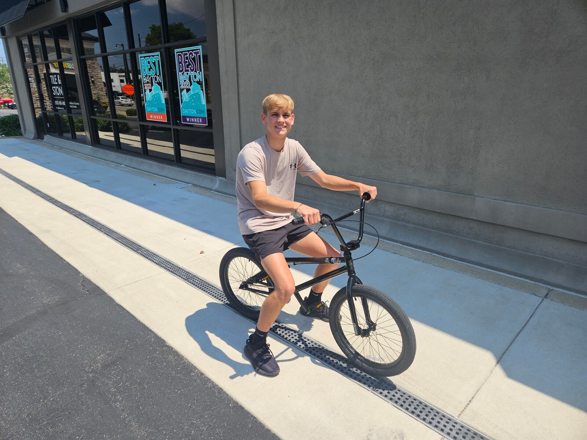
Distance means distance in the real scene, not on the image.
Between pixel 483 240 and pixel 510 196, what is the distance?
1.96 ft

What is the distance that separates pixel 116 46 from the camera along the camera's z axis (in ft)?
32.2

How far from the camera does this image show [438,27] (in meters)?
4.18

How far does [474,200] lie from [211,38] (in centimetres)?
549

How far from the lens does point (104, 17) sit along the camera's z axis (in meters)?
9.93

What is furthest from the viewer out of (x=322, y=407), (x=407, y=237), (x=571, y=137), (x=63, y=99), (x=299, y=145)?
(x=63, y=99)

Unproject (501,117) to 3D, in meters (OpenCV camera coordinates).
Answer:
(2.19, -1.08, 3.94)

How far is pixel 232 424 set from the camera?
7.54 ft

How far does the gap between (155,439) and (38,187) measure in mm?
7460

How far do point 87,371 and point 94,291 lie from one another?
1.28m

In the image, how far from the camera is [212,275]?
4.18 metres

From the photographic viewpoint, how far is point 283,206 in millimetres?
2355

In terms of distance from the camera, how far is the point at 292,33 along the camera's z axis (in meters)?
5.64

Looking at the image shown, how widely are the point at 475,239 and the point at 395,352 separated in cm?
226

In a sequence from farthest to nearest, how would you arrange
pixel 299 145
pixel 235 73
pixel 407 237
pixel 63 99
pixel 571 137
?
1. pixel 63 99
2. pixel 235 73
3. pixel 407 237
4. pixel 571 137
5. pixel 299 145

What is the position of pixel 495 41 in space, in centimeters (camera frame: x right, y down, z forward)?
(206, -183, 384)

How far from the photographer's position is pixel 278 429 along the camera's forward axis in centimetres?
226

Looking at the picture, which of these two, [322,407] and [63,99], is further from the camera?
[63,99]

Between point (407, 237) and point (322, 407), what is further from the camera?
point (407, 237)

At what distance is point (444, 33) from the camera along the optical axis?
414 cm

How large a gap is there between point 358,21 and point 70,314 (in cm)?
469

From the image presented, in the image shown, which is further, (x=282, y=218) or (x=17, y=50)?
(x=17, y=50)

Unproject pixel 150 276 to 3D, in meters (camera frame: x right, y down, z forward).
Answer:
(-1.58, 0.62, 4.14)
